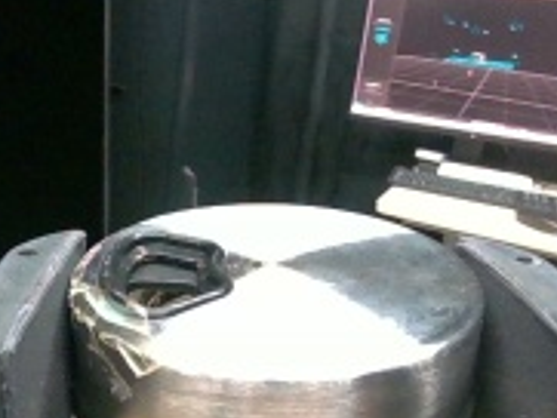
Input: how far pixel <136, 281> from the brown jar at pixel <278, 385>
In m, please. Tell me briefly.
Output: About 0.03 m, straight-line.
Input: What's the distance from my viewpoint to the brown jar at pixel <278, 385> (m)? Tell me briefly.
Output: Somewhere near 0.07 m.
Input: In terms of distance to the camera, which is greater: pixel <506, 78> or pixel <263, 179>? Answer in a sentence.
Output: The farther one is pixel <263, 179>.
